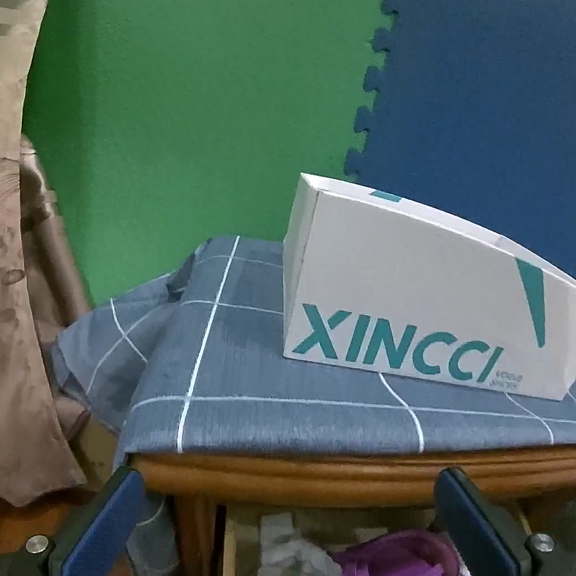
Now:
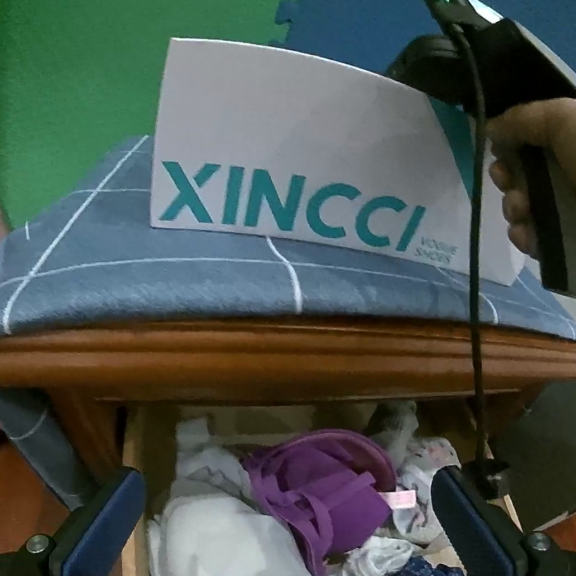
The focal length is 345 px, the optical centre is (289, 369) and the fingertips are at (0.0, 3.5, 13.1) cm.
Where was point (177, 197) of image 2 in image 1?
[310, 335]
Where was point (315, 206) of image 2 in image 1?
[420, 350]
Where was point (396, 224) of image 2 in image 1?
[479, 362]
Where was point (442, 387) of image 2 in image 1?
[507, 494]
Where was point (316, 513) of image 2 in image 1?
out of view
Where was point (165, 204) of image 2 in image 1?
[299, 339]
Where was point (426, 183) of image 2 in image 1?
[506, 329]
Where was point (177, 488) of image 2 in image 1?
[264, 574]
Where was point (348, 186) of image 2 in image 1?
[448, 334]
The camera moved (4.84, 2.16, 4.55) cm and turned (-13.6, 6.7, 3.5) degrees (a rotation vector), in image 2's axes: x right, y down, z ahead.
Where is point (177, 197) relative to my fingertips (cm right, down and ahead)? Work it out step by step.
Same point in image 1: (310, 335)
Lens distortion: too large to triangulate
Depth by eye: about 17.0 cm
Right of the camera: about -6.3 cm
Down from the camera: about -9.7 cm
From the fingertips = (right, down, depth) - fingertips = (-6.3, -9.7, 17.0) - (0.0, 3.5, 13.1) = (-6.3, -13.2, 3.9) cm
Between the fingers? no
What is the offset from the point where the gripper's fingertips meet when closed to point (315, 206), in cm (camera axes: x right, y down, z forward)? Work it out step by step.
Same point in image 1: (420, 350)
Lens distortion: too large to triangulate
Depth by eye: about 18.6 cm
Right of the camera: about 1.5 cm
Down from the camera: about -9.5 cm
From the fingertips = (right, down, depth) - fingertips = (1.5, -9.5, 18.6) - (0.0, 3.5, 13.1) = (1.5, -13.0, 5.5) cm
Between the fingers? no
